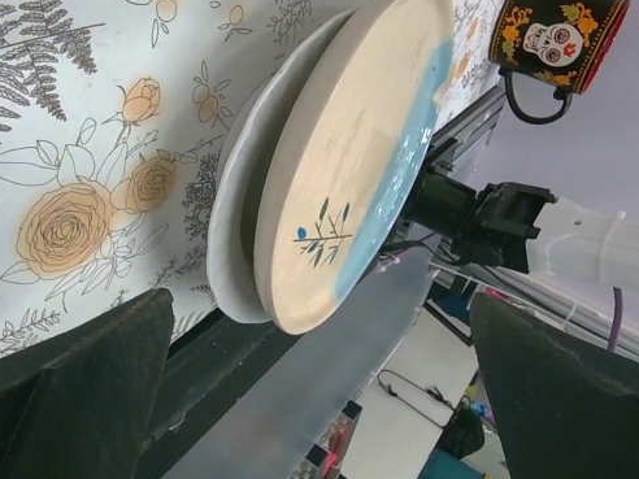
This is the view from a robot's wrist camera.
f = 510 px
Tell me how far into the scene point 103,427 sits, measured from the camera.
Looks like 10.4 centimetres.
point 630,164 or point 429,438 nearer to camera
Pretty sure it's point 630,164.
camera to point 78,7 distance pls
Maybe 15.8 centimetres.
i need the depth for point 395,438
250.9 centimetres or so.
Quick one: point 121,46 nearer the lens than point 111,318? (yes/no)
no
Using depth, how far is point 395,438 from point 429,438?
It's about 17.2 centimetres.
